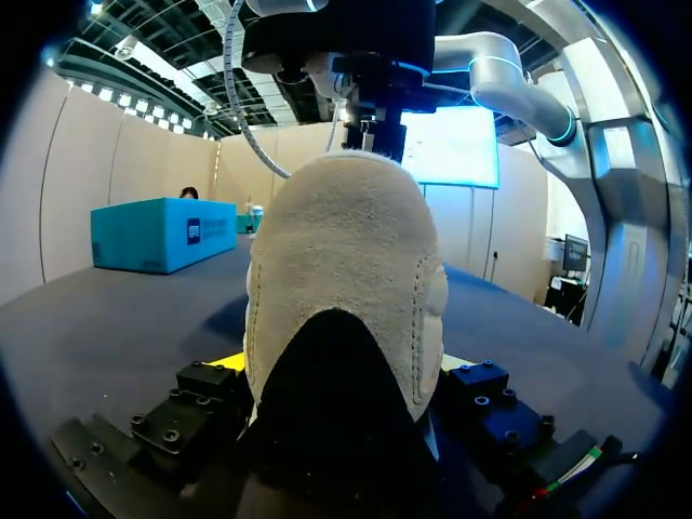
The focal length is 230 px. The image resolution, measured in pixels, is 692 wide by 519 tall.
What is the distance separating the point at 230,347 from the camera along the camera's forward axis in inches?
6.41

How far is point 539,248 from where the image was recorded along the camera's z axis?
1944 millimetres

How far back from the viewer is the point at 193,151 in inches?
78.87

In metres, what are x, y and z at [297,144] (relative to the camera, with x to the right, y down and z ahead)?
(-0.483, -1.262, 2.128)

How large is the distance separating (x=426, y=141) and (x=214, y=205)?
1.591 meters

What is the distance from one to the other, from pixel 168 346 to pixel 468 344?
10.60 inches

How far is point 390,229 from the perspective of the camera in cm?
5.8

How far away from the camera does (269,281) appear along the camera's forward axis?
2.39 inches

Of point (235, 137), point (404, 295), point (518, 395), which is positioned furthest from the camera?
point (235, 137)

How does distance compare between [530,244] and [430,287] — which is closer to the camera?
[430,287]

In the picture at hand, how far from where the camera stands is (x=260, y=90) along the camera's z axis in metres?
3.593

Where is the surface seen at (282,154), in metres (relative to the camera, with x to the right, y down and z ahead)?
(-0.654, -1.184, 2.182)

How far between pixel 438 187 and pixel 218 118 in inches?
229.88

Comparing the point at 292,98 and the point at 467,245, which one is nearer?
the point at 467,245

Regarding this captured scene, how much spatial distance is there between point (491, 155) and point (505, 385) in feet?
5.613

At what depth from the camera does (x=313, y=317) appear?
0.056m

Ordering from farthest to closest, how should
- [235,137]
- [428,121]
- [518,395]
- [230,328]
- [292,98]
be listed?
[292,98] → [235,137] → [428,121] → [230,328] → [518,395]

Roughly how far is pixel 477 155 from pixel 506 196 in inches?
40.90

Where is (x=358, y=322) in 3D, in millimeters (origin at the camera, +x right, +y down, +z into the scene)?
(4, 14, 55)

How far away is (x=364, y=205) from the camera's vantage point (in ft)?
0.188

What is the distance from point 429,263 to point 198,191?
9.538 feet

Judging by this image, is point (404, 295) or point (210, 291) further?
point (210, 291)

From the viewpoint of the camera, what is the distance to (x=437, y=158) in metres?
1.466
